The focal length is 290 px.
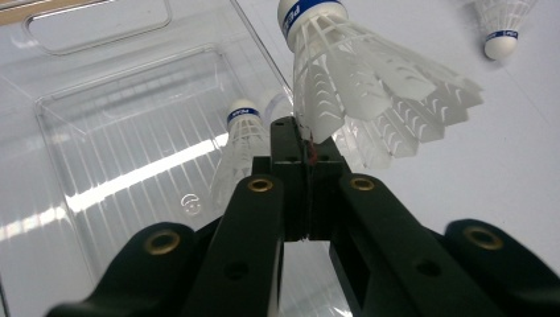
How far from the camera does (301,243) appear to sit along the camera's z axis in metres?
0.212

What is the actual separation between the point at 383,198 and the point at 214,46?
0.230 metres

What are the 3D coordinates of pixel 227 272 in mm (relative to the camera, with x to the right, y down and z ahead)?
(-10, 21, 53)

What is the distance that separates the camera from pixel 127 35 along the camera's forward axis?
24.8cm

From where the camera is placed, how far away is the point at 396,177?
0.242 m

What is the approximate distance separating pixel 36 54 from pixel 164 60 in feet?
0.325

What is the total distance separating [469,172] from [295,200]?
0.234m

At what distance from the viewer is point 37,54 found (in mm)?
230

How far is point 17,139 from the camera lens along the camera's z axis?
206 millimetres

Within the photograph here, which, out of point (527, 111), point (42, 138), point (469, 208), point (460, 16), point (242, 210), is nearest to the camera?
point (242, 210)

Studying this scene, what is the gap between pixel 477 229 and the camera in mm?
63

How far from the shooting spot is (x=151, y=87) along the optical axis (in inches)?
9.24

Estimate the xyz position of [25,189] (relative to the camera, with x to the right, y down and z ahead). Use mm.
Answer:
(-176, 22, 196)

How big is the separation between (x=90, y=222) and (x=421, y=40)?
0.341 m

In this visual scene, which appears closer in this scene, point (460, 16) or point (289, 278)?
point (289, 278)

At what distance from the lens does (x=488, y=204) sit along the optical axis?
0.247 meters

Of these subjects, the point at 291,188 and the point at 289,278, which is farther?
the point at 289,278

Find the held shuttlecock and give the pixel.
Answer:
(357, 86)
